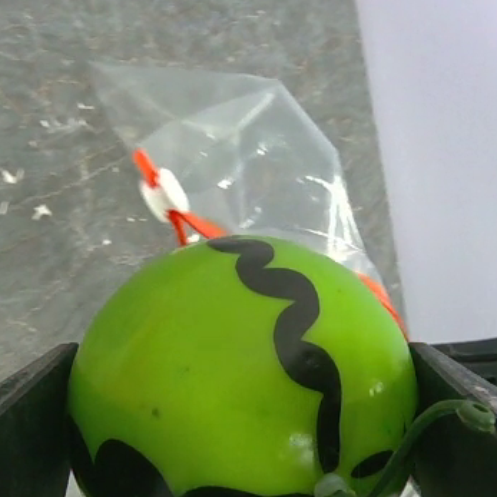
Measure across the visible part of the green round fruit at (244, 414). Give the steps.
Real span: about 7.2 cm
Endpoints: (69, 414), (413, 414)
Span in pixels = 413 - 69 = 344 px
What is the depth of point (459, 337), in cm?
71.9
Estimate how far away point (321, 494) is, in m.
0.100
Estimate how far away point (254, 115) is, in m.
0.486
